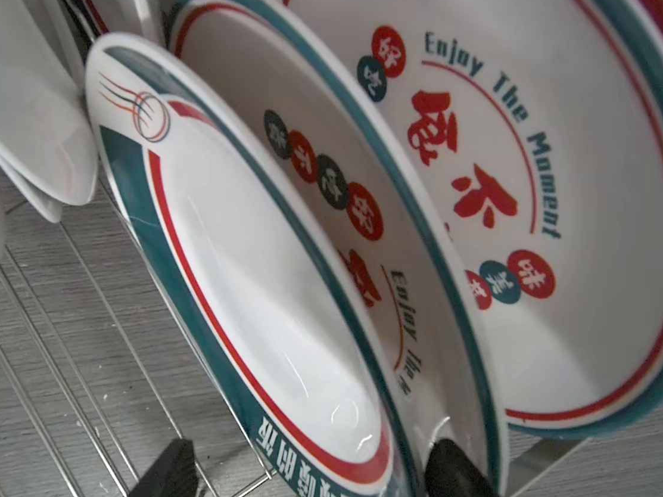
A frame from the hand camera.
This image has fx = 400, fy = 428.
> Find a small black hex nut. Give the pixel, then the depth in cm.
No small black hex nut in this image
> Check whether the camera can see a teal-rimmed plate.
Yes
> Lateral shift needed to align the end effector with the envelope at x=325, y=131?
No envelope visible
